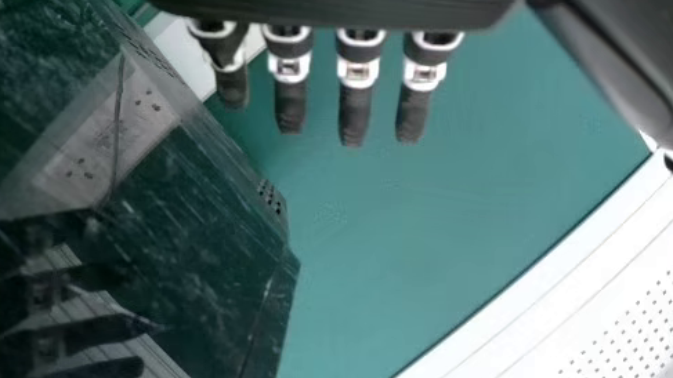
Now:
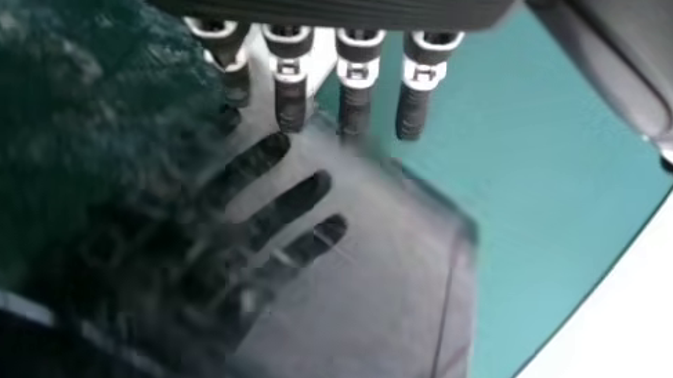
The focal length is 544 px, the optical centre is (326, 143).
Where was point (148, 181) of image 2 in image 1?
[24, 99]
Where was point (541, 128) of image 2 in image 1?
[364, 223]
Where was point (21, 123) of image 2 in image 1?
out of view
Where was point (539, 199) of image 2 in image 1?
[350, 289]
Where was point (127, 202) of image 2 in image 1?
[3, 106]
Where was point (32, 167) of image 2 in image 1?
out of view
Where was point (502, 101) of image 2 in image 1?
[333, 189]
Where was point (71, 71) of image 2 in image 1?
out of view
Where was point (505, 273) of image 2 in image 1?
[303, 356]
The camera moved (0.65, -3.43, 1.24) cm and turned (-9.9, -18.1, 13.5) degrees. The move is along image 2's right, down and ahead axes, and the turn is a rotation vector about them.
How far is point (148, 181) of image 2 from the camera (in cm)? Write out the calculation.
Same point in image 1: (24, 99)
Lens distortion: too large to triangulate
Depth ≈ 14.8 cm
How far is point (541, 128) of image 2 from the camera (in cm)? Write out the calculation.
Same point in image 1: (364, 223)
Lens distortion: too large to triangulate
Depth ≈ 62.5 cm
